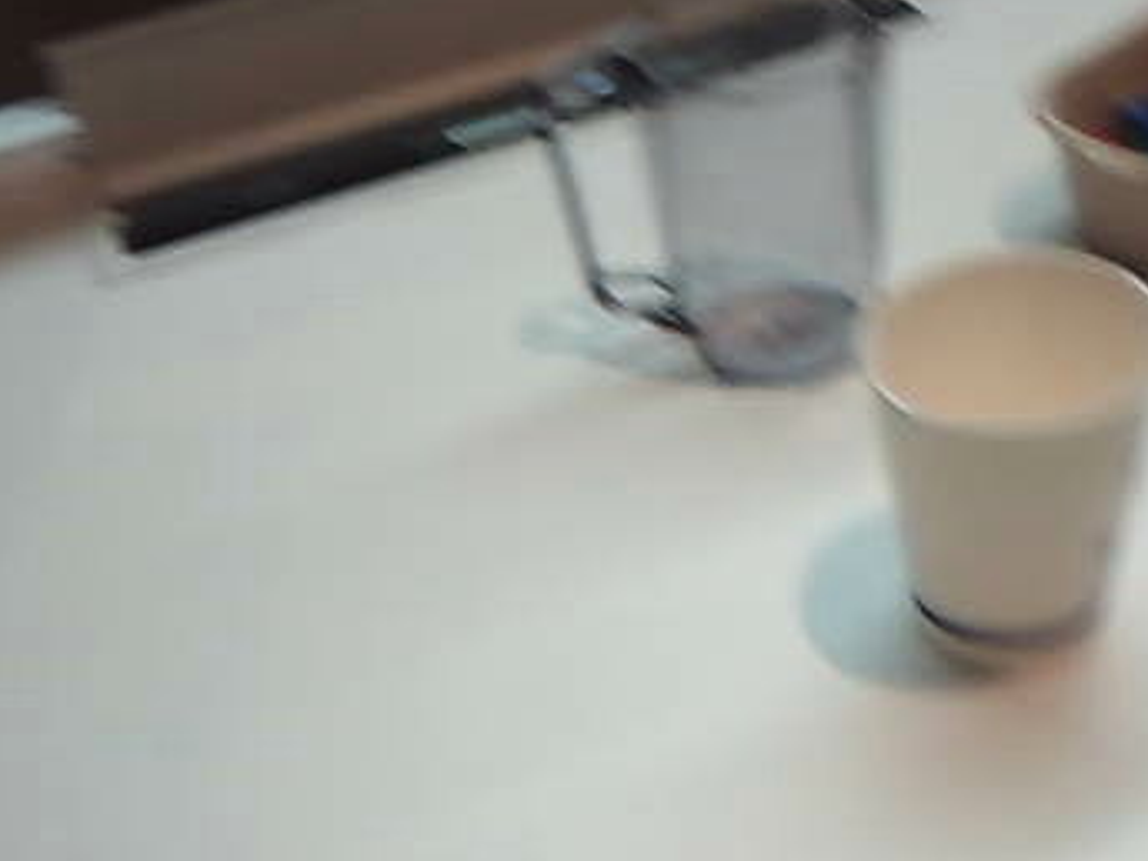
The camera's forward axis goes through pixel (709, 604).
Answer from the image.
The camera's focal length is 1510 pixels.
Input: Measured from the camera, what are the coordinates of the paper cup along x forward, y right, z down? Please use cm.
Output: 39.7, 8.1, -6.3
